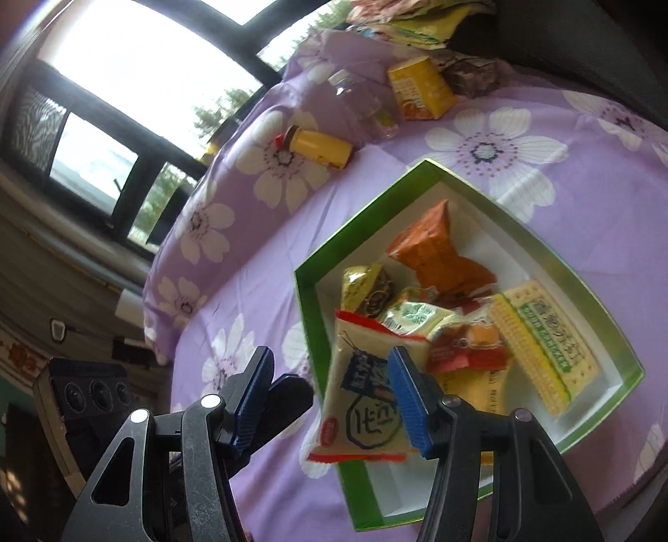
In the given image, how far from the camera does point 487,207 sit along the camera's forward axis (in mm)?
180

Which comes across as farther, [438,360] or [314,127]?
[314,127]

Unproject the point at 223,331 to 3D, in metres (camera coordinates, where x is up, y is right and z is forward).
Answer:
(-0.104, -0.244, 0.533)

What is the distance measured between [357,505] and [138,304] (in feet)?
4.662

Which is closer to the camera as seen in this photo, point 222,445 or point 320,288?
point 222,445

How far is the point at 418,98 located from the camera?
348 millimetres

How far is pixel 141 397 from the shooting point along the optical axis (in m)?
1.830

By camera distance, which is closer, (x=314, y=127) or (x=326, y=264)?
(x=326, y=264)

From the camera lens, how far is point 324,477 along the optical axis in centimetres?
22.1

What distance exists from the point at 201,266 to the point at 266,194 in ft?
0.981

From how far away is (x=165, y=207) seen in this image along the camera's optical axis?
1205 millimetres

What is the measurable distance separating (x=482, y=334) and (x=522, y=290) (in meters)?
0.051

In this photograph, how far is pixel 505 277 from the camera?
197 millimetres

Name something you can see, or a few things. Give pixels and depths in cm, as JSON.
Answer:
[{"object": "wafer pack", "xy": [543, 346], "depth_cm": 12.6}]

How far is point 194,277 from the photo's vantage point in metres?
0.705

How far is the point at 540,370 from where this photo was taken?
0.121 meters

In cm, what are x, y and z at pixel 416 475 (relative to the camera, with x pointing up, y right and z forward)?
(-16.4, 7.2, 16.8)

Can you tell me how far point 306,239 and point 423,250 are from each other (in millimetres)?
283
